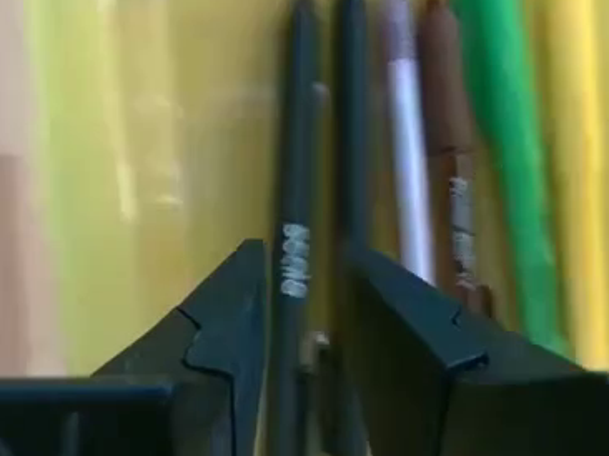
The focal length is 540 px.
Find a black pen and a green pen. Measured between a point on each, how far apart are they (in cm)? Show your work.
Black pen: at (290, 245), depth: about 13.6 cm
Green pen: at (501, 80), depth: about 13.8 cm
Offset in the image plane: about 6.8 cm
Depth offset = 13.8 - 13.6 = 0.2 cm
Straight-line distance = sqrt(offset in the image plane^2 + depth offset^2) = sqrt(6.8^2 + 0.2^2) = 6.8 cm
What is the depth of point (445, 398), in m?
0.062
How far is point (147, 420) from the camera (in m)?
0.034
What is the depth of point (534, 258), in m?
0.138
